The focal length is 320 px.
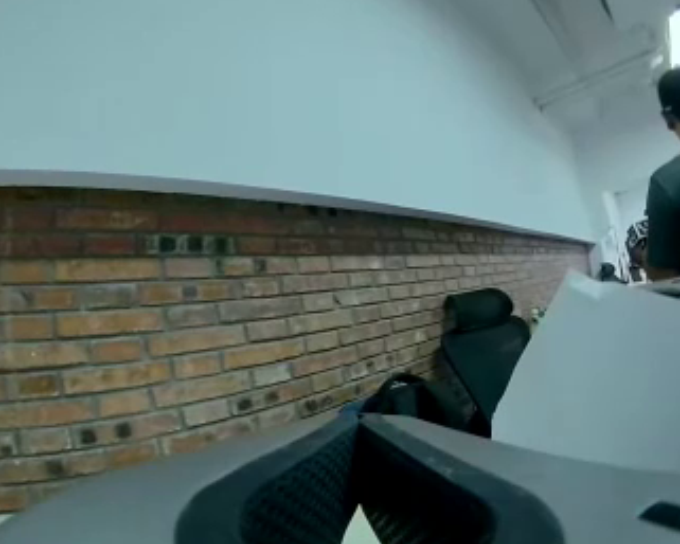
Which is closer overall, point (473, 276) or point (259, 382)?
point (259, 382)

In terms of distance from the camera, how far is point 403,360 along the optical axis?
113.7 cm

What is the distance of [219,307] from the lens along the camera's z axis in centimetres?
77.1

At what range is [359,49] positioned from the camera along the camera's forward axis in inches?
40.82

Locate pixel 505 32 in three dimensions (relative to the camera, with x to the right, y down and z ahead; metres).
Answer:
(1.398, -2.042, 2.143)

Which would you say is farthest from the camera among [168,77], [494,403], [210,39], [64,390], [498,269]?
[498,269]

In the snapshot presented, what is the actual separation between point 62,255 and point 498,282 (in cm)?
189.1

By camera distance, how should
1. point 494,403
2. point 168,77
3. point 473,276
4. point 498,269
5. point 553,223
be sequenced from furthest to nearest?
point 553,223 → point 498,269 → point 473,276 → point 494,403 → point 168,77

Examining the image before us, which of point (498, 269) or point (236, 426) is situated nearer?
point (236, 426)

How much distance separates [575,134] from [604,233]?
4.774ft

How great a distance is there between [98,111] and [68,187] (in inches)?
7.64

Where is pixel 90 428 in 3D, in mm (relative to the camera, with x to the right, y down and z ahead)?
(-530, 335, 547)

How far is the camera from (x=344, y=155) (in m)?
0.907

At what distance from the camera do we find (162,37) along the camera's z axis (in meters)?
0.599

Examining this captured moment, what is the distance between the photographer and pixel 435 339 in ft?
4.178

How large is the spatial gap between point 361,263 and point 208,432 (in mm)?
688

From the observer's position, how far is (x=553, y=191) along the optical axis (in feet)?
7.923

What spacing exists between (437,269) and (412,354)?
1.303ft

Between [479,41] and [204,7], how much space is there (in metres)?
2.180

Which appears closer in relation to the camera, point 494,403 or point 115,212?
point 115,212

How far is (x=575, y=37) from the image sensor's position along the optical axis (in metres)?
2.198

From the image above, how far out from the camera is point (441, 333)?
1302 millimetres

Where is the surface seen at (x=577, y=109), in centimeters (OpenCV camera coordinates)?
(295.0, -203.1, 315.5)
